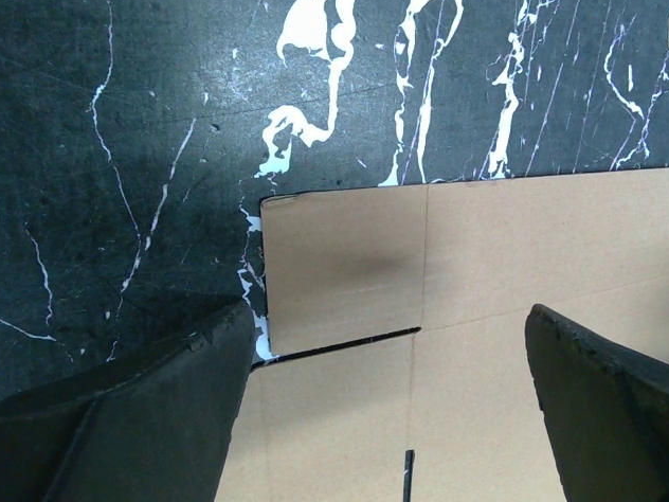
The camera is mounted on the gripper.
Along the approach vector, what's the offset from the TCP to the cardboard near 622,247?
=> 2.6 inches
The gripper needs to line up with the cardboard near 622,247; what side-to-side move does that take?
=> 4.6 inches to the right
